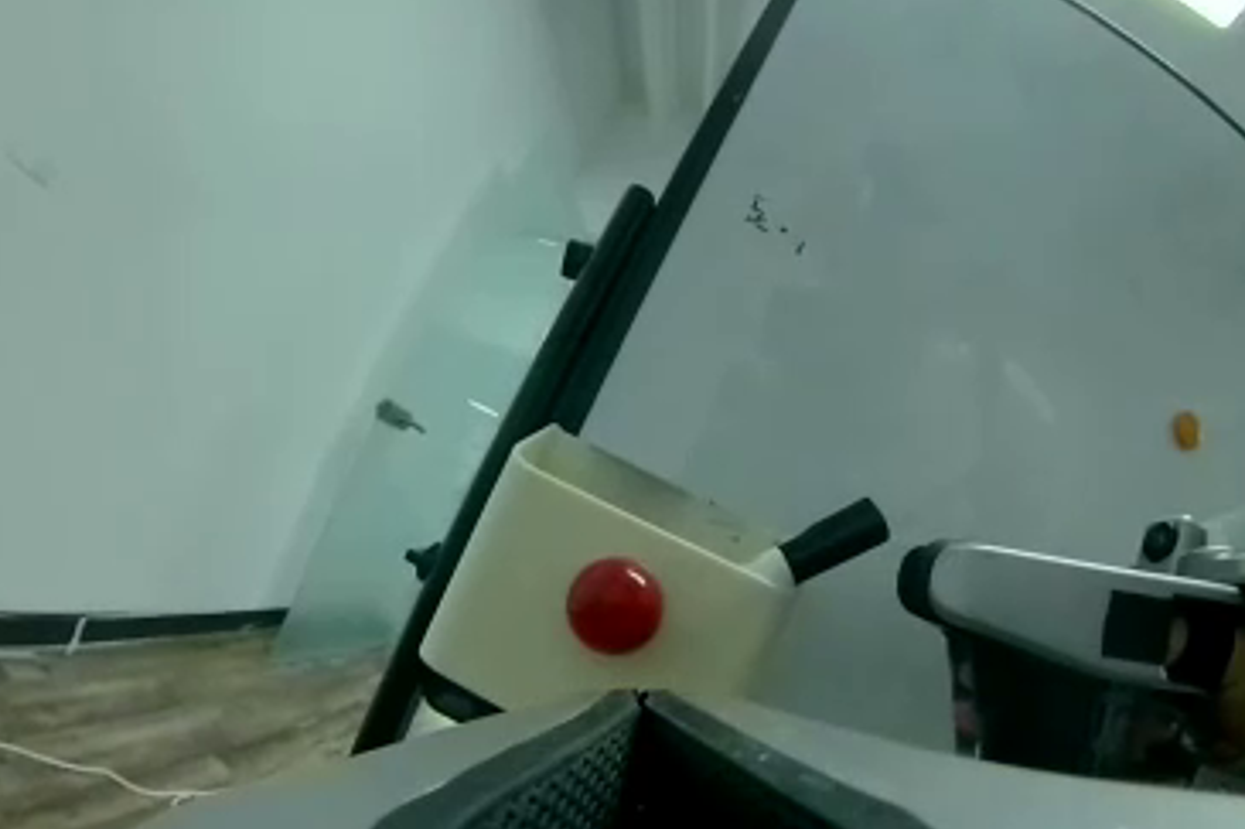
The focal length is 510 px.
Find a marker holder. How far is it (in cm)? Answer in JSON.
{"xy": [550, 520], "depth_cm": 17.7}
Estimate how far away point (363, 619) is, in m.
2.159
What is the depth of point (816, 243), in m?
0.318
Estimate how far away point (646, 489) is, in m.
0.231
